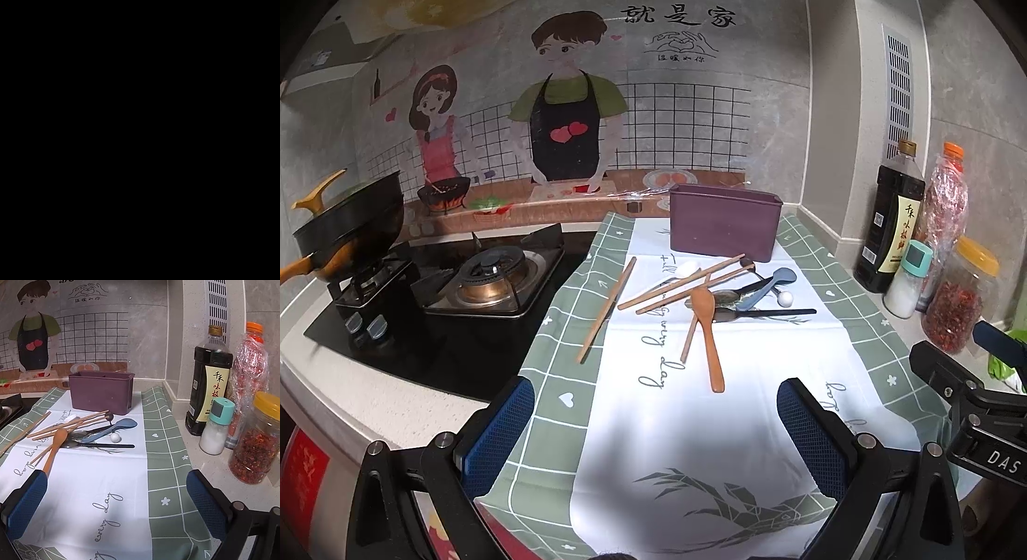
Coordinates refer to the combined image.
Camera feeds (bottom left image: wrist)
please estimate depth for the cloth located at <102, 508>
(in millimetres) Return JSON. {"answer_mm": 213}
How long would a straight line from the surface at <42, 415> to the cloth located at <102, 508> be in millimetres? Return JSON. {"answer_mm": 358}
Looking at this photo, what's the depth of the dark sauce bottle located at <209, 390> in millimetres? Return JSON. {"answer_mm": 345}
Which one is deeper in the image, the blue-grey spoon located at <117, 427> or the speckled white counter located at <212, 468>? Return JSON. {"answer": "blue-grey spoon"}
